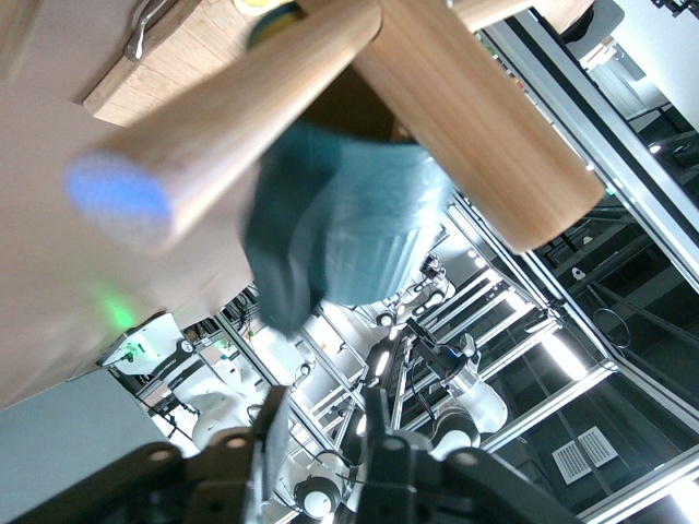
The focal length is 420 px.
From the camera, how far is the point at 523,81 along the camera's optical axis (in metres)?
0.474

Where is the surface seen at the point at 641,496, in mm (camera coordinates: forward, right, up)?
(1188, 816, -649)

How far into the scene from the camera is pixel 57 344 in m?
0.808

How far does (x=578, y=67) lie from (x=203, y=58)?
15.11 inches

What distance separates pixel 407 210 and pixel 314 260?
0.040 meters

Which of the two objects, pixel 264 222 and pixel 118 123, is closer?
pixel 264 222

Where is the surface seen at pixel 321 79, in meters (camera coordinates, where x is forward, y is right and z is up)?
(0.083, -0.006, 0.037)

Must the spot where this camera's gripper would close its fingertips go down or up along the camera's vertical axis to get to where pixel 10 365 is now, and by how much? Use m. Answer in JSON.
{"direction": "down", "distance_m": 0.109}

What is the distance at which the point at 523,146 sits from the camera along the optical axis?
0.087 m

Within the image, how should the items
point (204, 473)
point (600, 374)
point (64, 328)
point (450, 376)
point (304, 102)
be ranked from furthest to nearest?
point (600, 374), point (450, 376), point (64, 328), point (204, 473), point (304, 102)

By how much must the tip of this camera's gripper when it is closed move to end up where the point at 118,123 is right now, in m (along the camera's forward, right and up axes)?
(0.232, -0.211, 0.197)

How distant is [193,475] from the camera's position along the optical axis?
0.110m

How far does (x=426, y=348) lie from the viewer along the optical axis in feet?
3.577

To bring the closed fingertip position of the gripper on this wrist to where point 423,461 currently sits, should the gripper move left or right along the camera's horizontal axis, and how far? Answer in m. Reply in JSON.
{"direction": "right", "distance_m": 0.030}

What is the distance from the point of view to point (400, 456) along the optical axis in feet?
0.369

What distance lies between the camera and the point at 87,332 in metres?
0.878

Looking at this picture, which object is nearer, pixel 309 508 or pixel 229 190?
pixel 229 190

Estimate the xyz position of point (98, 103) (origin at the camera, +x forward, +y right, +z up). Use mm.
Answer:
(363, -220, 142)

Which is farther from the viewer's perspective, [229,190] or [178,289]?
[178,289]

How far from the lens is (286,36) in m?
0.082

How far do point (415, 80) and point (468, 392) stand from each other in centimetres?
104.7

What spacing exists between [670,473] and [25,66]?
1.594m

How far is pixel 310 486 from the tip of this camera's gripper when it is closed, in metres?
1.026

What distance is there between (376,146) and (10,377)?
3.119 ft

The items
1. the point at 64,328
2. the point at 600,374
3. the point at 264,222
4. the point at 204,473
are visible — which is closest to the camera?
the point at 204,473

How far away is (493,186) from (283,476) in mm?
1178

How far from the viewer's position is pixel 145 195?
0.064 metres
